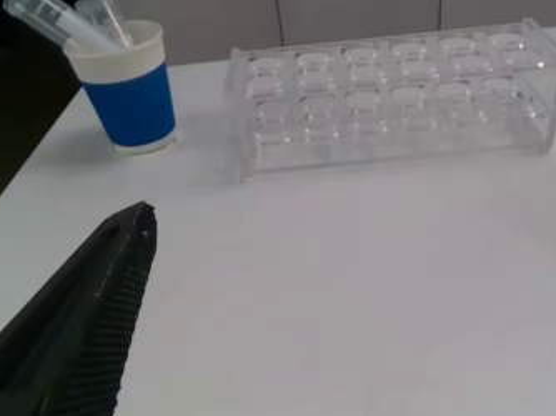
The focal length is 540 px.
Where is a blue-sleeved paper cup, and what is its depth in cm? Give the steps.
Pixel: (125, 75)
Edges: (117, 52), (148, 150)
Apparent size = sqrt((148 - 117)^2 + (150 - 52)^2) = 103 px
Real size ≈ 8.5 cm
Depth = focal length * real size / apparent size = 540 * 8.5 / 103 = 44.6 cm
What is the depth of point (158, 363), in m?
0.291
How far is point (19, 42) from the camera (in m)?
3.112
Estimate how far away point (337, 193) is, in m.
0.392
